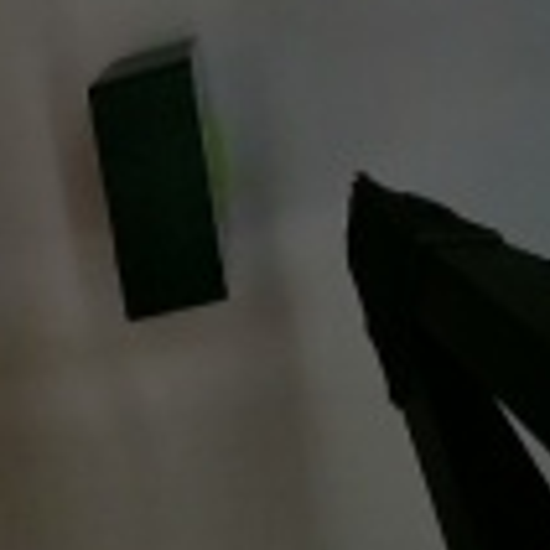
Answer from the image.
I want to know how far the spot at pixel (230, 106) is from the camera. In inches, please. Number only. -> 7.6
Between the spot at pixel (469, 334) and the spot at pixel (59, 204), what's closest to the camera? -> spot at pixel (469, 334)
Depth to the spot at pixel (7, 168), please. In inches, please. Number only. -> 7.6
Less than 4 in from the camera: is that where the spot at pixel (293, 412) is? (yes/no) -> No.
